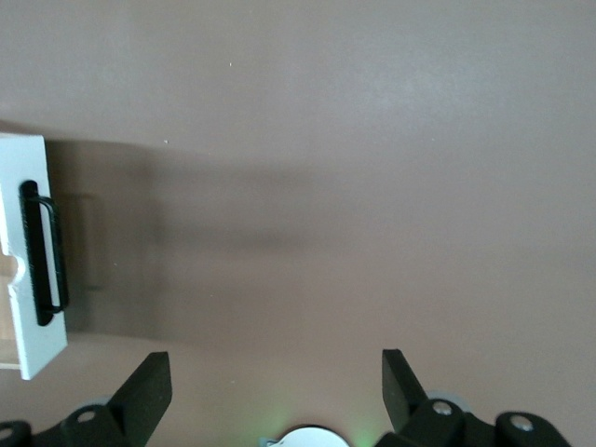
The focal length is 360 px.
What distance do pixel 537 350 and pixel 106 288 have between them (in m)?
0.739

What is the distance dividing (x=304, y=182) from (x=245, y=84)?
167mm

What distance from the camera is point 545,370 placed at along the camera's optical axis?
59.0 centimetres

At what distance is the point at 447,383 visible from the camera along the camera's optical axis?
61.5 cm

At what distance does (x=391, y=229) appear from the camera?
55.4 cm

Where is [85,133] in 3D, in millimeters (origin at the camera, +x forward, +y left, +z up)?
(563, 339, 144)

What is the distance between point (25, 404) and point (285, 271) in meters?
0.621

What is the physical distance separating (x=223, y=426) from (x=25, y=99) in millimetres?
663

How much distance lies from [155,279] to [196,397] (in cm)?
24.5

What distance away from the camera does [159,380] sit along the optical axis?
13.8cm

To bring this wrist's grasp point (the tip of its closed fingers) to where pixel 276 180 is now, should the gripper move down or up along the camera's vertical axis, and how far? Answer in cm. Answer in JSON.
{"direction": "up", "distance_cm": 12.8}

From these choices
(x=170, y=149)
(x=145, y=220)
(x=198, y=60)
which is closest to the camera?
(x=198, y=60)

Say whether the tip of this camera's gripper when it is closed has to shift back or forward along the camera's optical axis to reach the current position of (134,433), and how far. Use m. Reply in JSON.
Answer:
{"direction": "back", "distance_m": 0.045}

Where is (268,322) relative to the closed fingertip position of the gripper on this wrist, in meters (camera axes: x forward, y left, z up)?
(0.456, 0.044, -0.108)

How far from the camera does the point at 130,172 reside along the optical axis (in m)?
0.573

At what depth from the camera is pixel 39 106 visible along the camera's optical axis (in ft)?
1.834

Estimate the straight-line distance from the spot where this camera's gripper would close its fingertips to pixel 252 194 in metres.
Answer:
0.418

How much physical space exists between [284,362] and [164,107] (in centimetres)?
46.7

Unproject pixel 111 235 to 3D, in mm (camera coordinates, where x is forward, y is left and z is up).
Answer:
(606, 320, -17)

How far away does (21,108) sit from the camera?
22.14 inches

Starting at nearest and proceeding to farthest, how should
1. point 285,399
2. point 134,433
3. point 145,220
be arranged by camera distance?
point 134,433 < point 145,220 < point 285,399

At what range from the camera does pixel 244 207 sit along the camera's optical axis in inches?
22.42

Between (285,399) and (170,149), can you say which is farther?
(285,399)

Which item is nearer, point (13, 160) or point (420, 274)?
point (13, 160)

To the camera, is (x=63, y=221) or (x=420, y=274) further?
(x=63, y=221)

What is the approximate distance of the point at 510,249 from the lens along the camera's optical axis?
0.543 metres

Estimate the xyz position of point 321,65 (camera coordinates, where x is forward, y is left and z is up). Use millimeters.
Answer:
(503, -30, 223)
